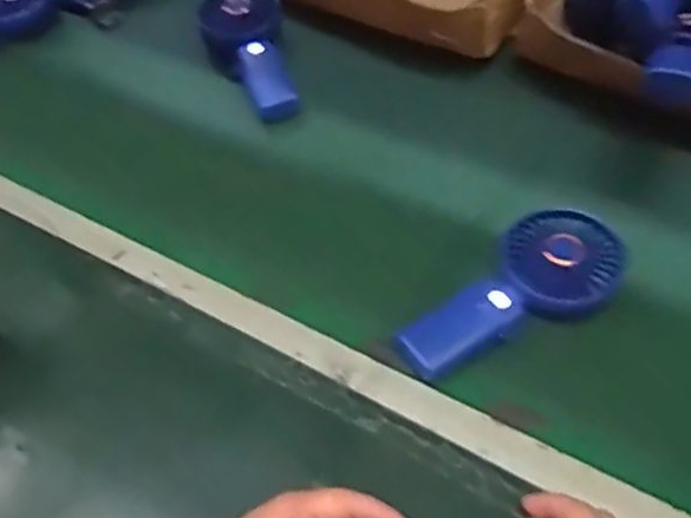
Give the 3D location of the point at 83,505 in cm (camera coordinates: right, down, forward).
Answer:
(-18.5, 17.4, 51.6)

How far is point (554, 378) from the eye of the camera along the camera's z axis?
542 mm

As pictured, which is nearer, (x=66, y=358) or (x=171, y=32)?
(x=66, y=358)

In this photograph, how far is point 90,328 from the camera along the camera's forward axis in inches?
22.49

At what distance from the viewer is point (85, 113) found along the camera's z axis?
0.79 metres

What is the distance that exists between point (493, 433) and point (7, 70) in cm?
64.4

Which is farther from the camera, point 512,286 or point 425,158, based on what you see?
point 425,158

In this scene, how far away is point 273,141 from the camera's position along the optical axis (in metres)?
0.75

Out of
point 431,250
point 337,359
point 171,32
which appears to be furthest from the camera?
point 171,32

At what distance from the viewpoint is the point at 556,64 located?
2.412 feet

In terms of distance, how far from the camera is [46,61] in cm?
80.6

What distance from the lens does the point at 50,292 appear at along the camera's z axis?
23.25 inches

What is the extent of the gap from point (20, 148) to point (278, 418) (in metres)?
0.47

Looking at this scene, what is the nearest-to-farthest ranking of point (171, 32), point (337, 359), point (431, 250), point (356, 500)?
point (356, 500) → point (337, 359) → point (431, 250) → point (171, 32)

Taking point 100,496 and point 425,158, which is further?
point 425,158

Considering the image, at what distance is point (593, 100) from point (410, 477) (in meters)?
0.43

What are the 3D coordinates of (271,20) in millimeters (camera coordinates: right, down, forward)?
(-77, -247, 768)

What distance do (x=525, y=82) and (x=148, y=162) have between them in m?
0.40

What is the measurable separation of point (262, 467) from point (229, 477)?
0.02 metres

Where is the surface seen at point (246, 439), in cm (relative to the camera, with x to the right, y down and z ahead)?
(-7.1, 12.9, 53.1)

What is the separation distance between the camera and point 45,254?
1.997 feet

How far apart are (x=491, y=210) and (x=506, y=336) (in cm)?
18.4

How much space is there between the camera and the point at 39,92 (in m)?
0.80
